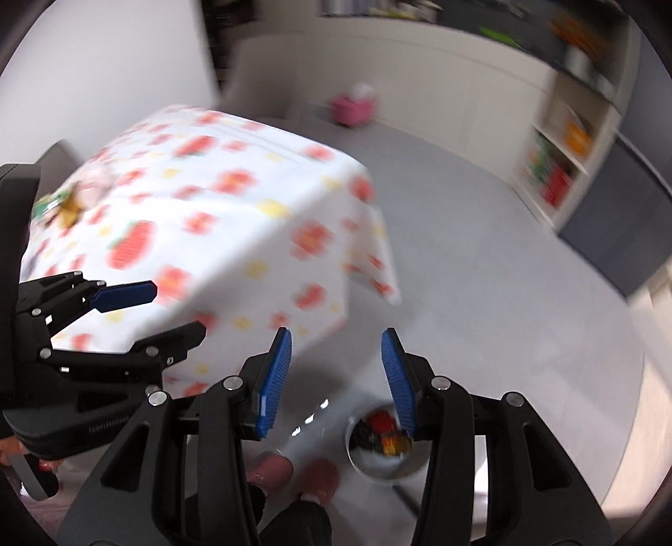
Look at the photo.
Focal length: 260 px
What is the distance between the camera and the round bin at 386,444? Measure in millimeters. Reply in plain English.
In this image, the depth of the round bin at 386,444 is roughly 633 millimeters.
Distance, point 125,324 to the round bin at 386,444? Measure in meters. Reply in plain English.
The 3D distance between point 125,324 and the round bin at 386,444 comes to 0.740 meters.
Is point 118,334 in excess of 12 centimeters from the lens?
Yes
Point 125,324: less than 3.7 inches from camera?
No
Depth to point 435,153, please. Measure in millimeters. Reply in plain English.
The distance from the camera to point 435,153 is 1562 millimeters.
